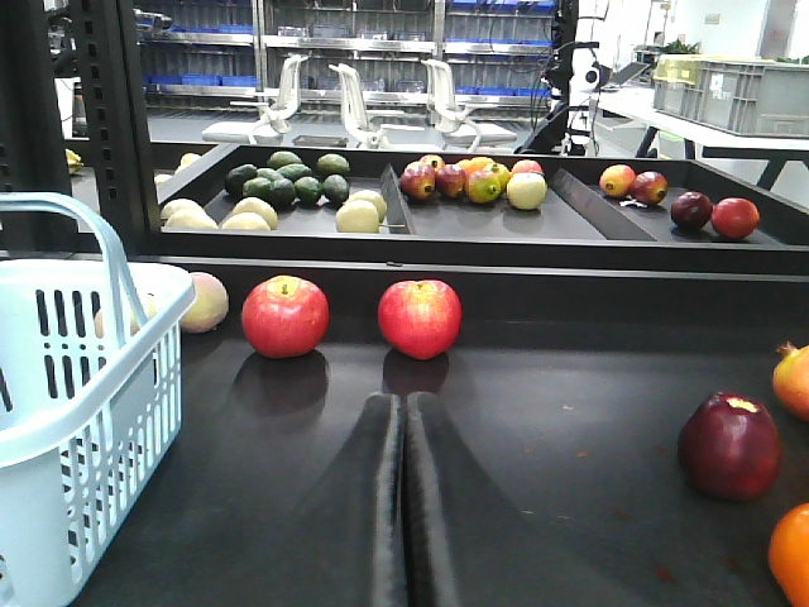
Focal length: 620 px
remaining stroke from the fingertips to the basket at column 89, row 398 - 21.6 cm
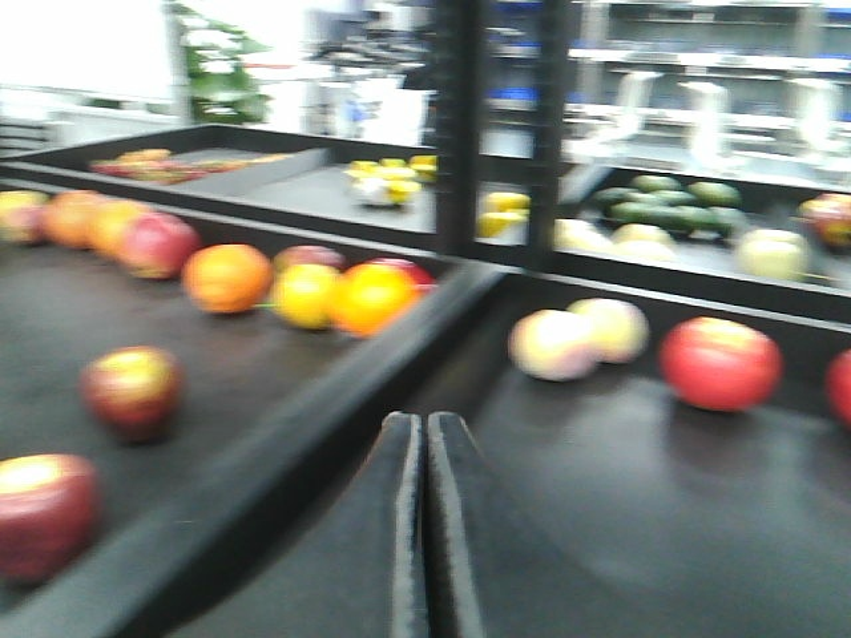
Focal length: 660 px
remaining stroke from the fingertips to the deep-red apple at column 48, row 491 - 25.9 cm
